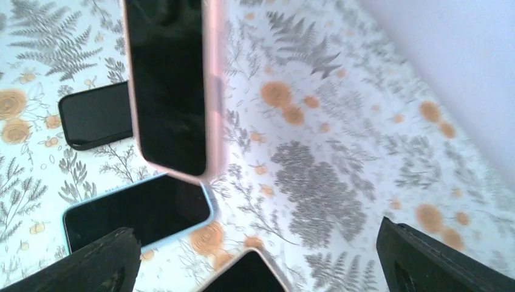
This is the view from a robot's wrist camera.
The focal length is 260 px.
Going by the picture, should the phone case near (x=161, y=243) be shifted left or right to make it more off-centre? -> left
To centre the blue-cased phone near (x=161, y=206) in the photo, should the camera be panned left or right? -> left
With image rows numbered from the top starting at zero, is the row number of the pink-cased phone near (x=215, y=74) larger than that of the blue-cased phone near (x=161, y=206)? -> no
Does `assert z(the blue-cased phone near (x=161, y=206)) <= z(the pink-cased phone near (x=215, y=74))` pass, with z the distance along the camera's optical axis? -> no
With pixel x growing to the right, is the gripper's x-coordinate larger or smaller than the blue-cased phone near (x=161, y=206)'s in the camera image? -> larger
